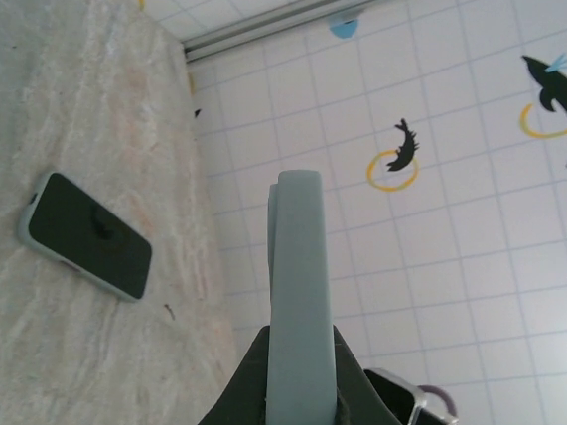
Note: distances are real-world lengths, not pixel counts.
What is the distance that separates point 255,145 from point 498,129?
1.288ft

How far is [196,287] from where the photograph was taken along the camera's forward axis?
54.5 cm

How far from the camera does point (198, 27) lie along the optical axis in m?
0.659

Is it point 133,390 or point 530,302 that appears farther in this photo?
point 530,302

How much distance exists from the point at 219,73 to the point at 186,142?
0.599ft

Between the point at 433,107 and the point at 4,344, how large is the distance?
0.604 metres

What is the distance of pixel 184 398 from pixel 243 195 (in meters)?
0.345

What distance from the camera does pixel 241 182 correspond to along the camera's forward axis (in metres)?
0.698

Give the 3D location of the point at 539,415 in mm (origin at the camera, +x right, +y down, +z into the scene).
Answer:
(385, 305, 570)

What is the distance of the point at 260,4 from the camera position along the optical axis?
2.059 ft

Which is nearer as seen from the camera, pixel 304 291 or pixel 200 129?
pixel 304 291

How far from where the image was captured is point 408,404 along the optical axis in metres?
0.244

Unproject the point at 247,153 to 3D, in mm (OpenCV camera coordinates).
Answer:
(-63, -105, 694)

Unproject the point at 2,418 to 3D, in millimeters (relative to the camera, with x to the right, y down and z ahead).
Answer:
(-195, 143, 273)

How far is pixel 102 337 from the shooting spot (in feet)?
1.215

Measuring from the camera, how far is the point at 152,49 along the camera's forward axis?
559 millimetres

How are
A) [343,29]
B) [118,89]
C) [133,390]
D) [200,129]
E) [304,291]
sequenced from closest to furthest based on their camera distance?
[304,291]
[133,390]
[118,89]
[343,29]
[200,129]

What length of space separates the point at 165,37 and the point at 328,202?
1.199 feet

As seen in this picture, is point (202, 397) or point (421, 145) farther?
point (421, 145)

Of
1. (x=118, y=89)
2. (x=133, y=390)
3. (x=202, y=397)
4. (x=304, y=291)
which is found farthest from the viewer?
(x=202, y=397)

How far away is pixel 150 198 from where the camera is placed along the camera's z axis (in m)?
0.486

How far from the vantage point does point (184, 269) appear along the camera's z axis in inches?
20.70

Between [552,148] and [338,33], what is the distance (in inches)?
14.92
